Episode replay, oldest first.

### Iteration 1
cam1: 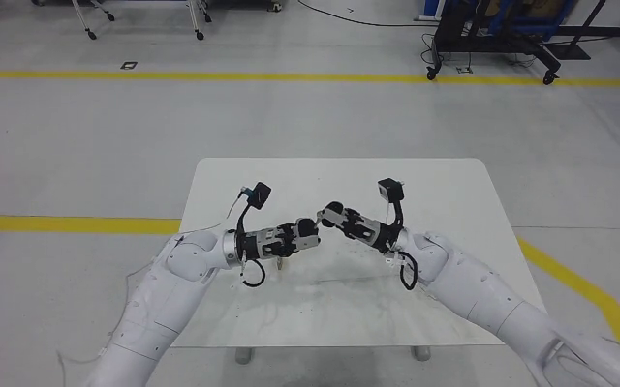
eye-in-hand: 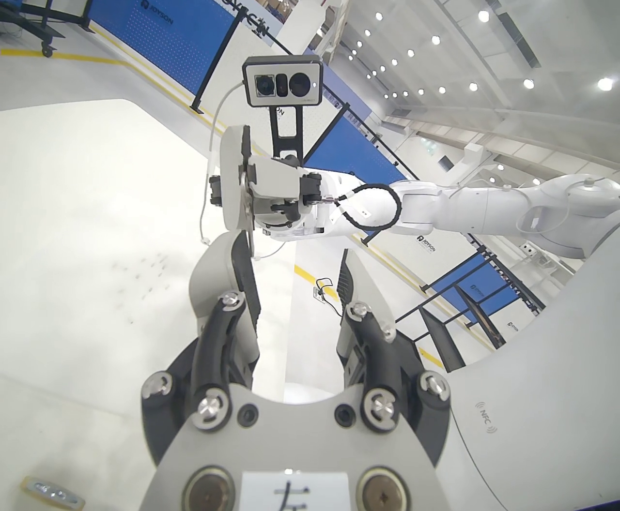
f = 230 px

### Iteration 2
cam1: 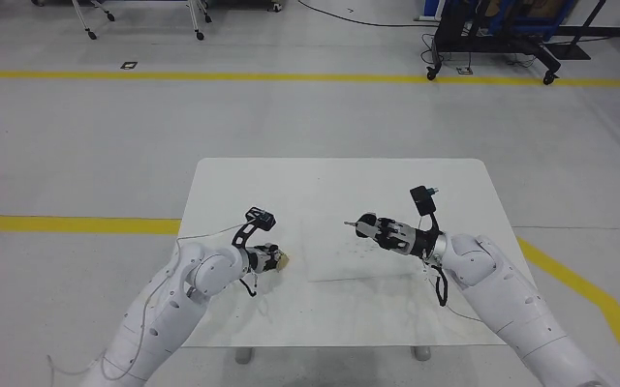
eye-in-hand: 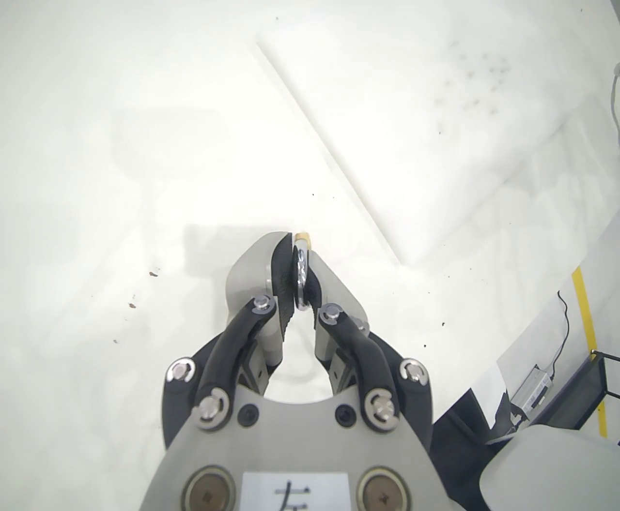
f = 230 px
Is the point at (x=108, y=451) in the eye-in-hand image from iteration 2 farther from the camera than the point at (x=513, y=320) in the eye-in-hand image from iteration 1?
no
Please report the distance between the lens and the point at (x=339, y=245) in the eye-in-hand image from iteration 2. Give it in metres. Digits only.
0.18
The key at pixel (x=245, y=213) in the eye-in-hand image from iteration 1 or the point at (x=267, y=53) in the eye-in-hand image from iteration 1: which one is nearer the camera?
key at pixel (x=245, y=213) in the eye-in-hand image from iteration 1
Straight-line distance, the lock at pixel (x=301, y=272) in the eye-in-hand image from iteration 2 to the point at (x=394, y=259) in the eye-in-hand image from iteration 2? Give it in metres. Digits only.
0.11
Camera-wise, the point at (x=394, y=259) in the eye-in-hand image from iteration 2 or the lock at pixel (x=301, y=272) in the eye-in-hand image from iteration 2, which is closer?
lock at pixel (x=301, y=272) in the eye-in-hand image from iteration 2
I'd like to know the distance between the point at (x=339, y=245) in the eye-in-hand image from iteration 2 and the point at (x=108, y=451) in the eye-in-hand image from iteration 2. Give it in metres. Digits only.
0.22
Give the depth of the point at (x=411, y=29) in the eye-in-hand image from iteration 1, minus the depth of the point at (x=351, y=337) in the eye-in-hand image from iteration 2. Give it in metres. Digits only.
4.37
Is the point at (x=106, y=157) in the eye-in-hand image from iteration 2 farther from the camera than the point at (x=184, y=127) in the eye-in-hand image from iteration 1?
no
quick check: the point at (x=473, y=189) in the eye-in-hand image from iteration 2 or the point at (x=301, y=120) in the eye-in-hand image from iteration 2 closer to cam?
point at (x=301, y=120) in the eye-in-hand image from iteration 2
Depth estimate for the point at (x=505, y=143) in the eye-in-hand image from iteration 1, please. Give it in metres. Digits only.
4.47
